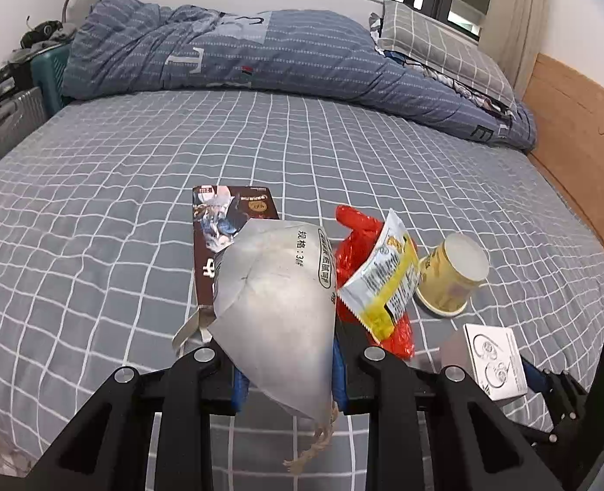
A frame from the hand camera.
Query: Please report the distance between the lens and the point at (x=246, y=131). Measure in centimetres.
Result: 52.5 cm.
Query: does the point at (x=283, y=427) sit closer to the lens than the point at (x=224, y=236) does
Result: Yes.
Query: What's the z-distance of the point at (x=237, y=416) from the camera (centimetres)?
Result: 17.4 cm.
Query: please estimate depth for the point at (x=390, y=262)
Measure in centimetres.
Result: 22.9 cm.
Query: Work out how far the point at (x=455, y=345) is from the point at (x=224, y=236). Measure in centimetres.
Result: 22.6 cm.
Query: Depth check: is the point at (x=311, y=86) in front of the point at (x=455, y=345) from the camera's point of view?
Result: No.
